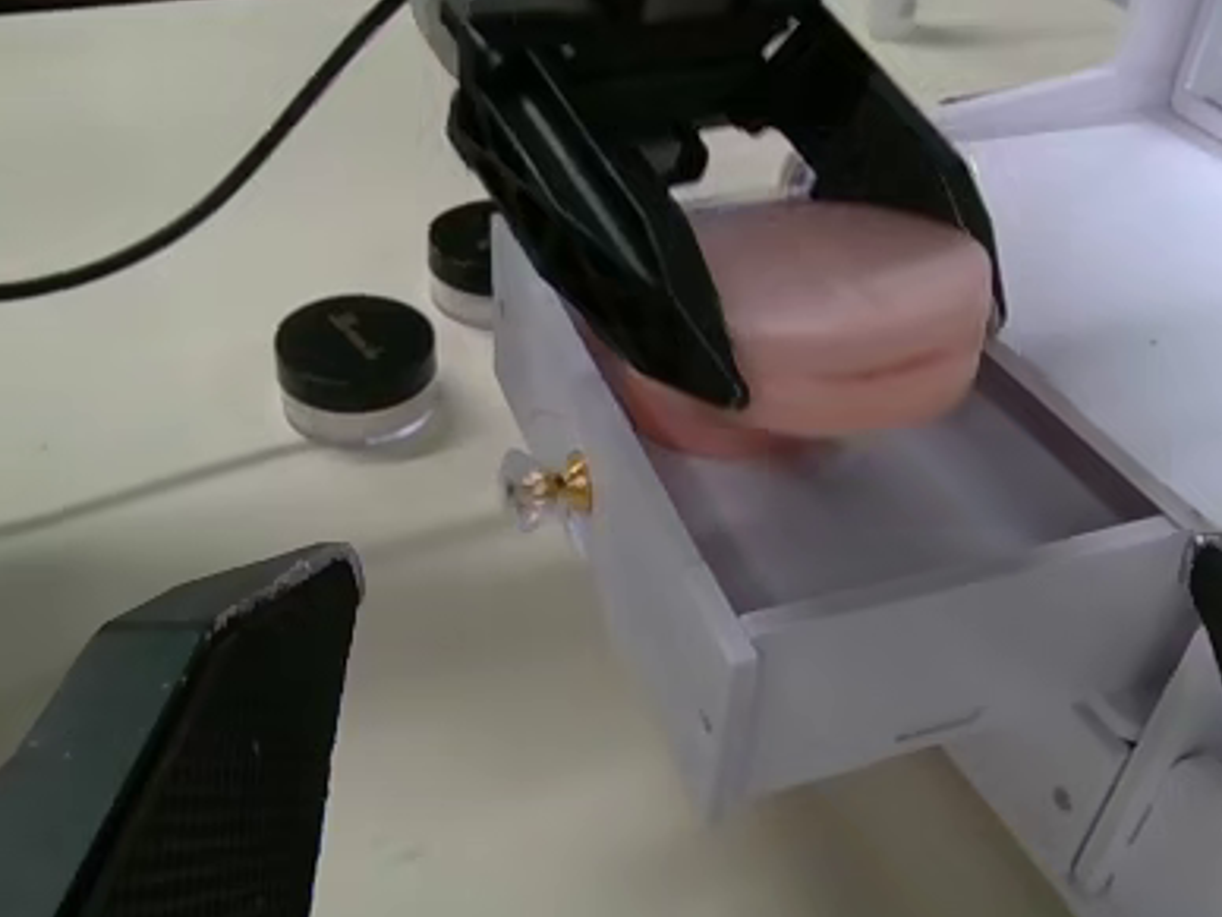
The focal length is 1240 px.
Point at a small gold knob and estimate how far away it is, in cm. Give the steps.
Pixel: (536, 493)
Edges: (504, 494), (591, 477)
Size in pixels = sqrt((591 - 504)^2 + (494 - 477)^2) = 89 px
True size: about 1.8 cm
Distance = focal length * true size / size in pixels = 1240 * 1.8 / 89 = 25.1 cm
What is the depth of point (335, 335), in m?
0.423
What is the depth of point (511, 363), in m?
0.310
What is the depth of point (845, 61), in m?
0.238
